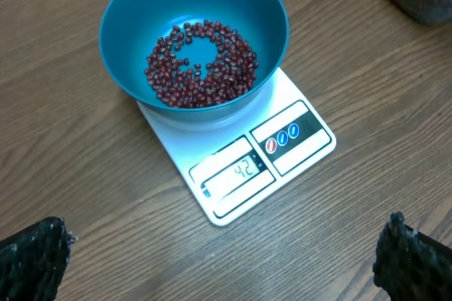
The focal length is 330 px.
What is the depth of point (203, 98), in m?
0.33
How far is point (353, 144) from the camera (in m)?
0.35
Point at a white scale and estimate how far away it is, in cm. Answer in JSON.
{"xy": [239, 154], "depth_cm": 32.7}
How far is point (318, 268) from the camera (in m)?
0.30
